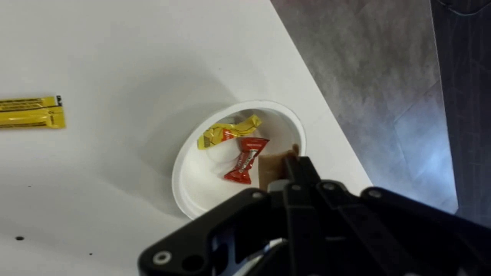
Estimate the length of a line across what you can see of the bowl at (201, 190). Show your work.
Physical size ~ 14.2 cm
Edge pixels: (171, 182), (299, 119)
Size in the image = sqrt((299 - 171)**2 + (182 - 119)**2) = 143 px
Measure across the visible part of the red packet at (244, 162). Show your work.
Physical size ~ 6.2 cm
Edge pixels: (236, 182), (255, 137)
Size in the image = sqrt((255 - 236)**2 + (182 - 137)**2) = 49 px
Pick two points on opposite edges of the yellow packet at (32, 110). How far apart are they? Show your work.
Physical size ~ 2.4 cm
Edge pixels: (32, 98), (32, 127)
Size in the image = 127 - 98 = 29 px
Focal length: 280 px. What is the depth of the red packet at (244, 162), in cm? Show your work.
Distance = focal length * physical size / size in the image = 280 * 6.2 / 49 = 35.4 cm
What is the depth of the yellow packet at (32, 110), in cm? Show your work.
Distance = focal length * physical size / size in the image = 280 * 2.4 / 29 = 23.2 cm
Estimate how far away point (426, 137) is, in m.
2.227
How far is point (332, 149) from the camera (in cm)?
42.1
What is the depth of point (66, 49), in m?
0.223
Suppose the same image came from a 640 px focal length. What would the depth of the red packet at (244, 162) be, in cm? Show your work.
Distance = focal length * physical size / size in the image = 640 * 6.2 / 49 = 81.0 cm
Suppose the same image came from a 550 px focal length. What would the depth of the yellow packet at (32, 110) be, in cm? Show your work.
Distance = focal length * physical size / size in the image = 550 * 2.4 / 29 = 45.5 cm
